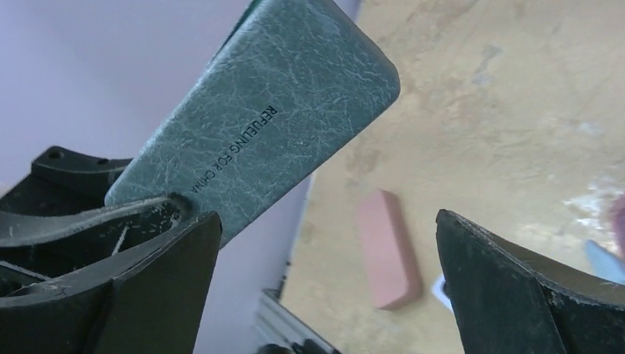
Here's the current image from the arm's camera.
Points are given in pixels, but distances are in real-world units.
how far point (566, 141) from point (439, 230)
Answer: 316 mm
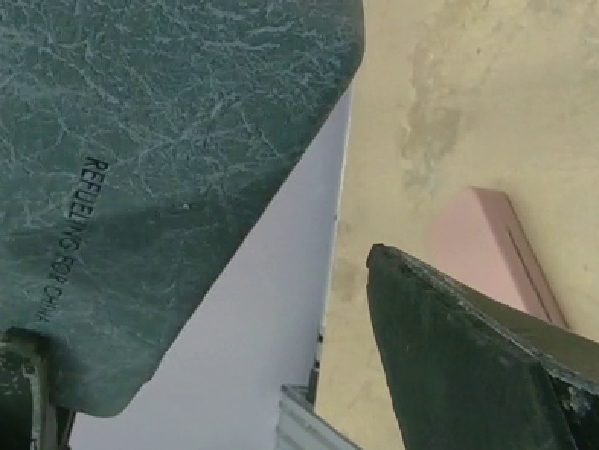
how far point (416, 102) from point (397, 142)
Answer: 43 mm
